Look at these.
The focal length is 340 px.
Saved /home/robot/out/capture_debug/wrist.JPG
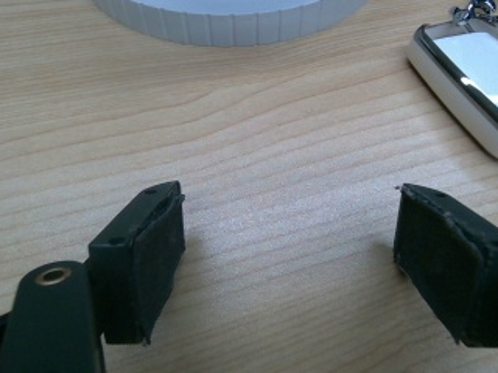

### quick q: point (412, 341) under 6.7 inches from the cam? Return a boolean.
True

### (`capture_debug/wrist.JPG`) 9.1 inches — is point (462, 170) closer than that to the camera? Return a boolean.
True

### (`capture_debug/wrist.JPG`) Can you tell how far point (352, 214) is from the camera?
In camera coordinates, point (352, 214) has a depth of 4.4 inches.

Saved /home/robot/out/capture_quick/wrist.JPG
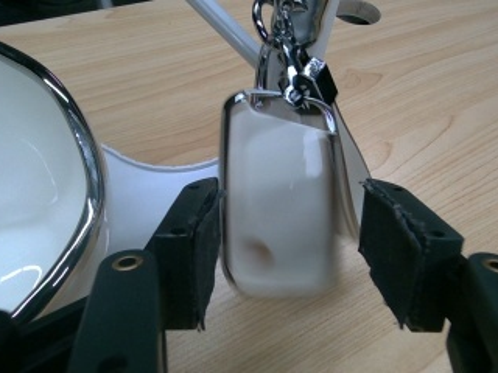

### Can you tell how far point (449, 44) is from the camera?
The camera depth at point (449, 44) is 12.0 inches.

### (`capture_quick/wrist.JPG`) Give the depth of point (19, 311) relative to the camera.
The camera sees point (19, 311) at a depth of 3.0 inches.

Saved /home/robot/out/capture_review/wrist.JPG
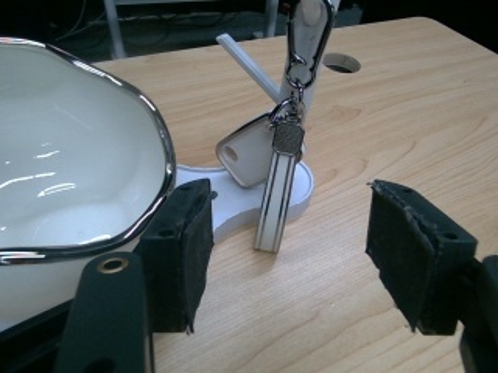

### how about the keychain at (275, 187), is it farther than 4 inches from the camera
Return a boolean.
True

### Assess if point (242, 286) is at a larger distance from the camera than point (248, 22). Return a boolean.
False

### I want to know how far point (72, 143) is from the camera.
The camera depth at point (72, 143) is 8.0 inches.

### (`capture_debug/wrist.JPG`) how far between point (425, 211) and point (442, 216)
distance from point (425, 211) to point (442, 216) is roughly 0.2 inches

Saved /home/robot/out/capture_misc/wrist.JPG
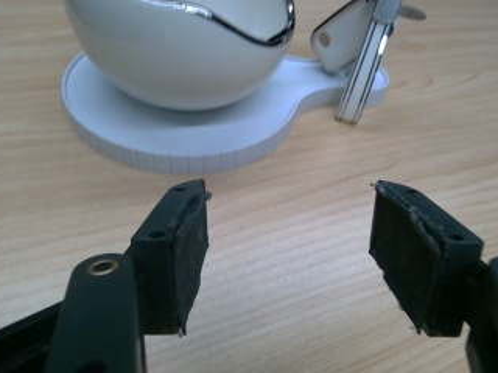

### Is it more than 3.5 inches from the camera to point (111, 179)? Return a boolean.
True

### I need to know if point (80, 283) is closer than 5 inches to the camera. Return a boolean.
True

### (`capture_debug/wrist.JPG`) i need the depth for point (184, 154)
Point (184, 154) has a depth from the camera of 4.9 inches.

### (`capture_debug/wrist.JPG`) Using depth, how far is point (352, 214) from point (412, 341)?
Point (352, 214) and point (412, 341) are 1.6 inches apart.

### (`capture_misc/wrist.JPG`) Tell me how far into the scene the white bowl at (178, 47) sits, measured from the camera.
Along the camera's viewing axis, the white bowl at (178, 47) is 6.5 inches out.

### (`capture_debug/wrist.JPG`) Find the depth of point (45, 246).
The distance from the camera to point (45, 246) is 4.2 inches.

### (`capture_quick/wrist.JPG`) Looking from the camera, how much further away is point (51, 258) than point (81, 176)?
With point (81, 176) set to zero depth, point (51, 258) sits at 1.4 inches.

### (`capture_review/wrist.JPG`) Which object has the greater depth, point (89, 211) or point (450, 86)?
Between point (89, 211) and point (450, 86), the one lying at greater depth is point (450, 86).

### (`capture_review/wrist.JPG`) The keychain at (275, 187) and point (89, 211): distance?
The segment joining the keychain at (275, 187) and point (89, 211) has a length of 4.6 inches.

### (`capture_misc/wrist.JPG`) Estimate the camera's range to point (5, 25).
The distance between the lens and point (5, 25) is 11.8 inches.

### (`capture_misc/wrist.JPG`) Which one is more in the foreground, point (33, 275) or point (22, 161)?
Weighing point (33, 275) against point (22, 161) for camera distance, the nearer is point (33, 275).

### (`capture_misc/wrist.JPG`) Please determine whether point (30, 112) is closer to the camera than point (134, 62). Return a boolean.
False

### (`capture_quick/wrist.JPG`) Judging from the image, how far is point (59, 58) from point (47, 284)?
distance from point (59, 58) to point (47, 284) is roughly 8.8 inches

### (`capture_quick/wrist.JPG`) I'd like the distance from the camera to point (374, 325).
The range from the camera to point (374, 325) is 6.3 inches.

